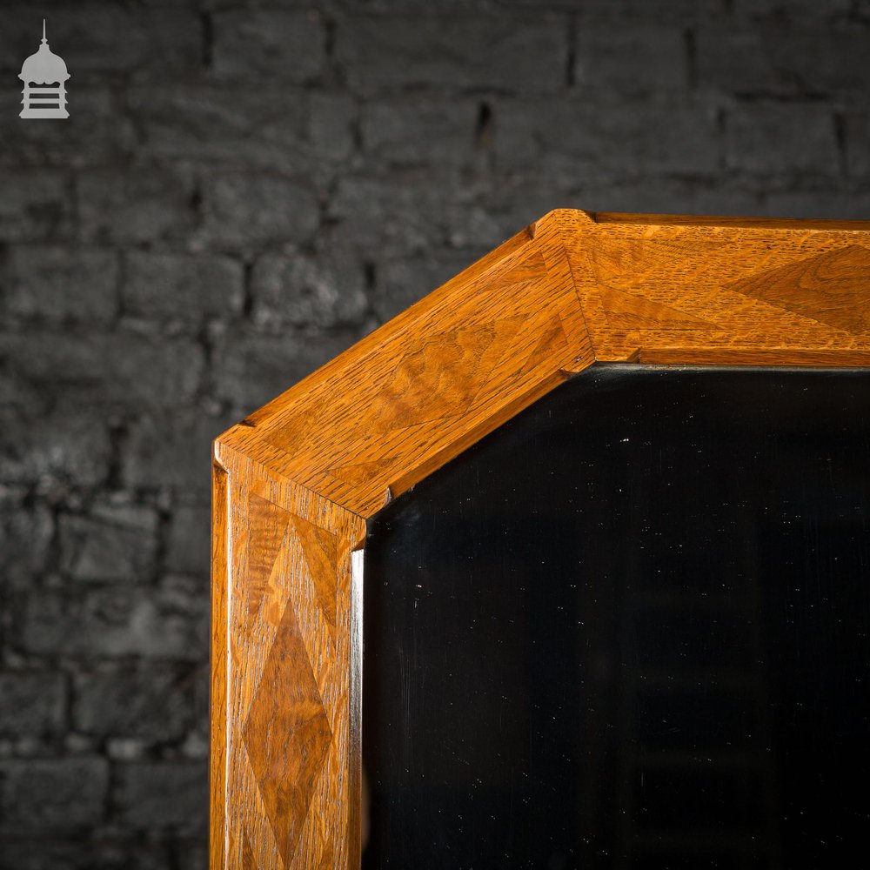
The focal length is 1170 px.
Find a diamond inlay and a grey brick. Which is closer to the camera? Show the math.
Diamond inlay: pixel (288, 735), depth ≈ 52.2 cm
Grey brick: pixel (453, 52), depth ≈ 110.2 cm
Compare the depths: 52.2 < 110.2
Closer to the camera: diamond inlay
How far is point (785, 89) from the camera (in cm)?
111.8
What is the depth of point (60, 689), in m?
1.043
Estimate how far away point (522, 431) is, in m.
0.532
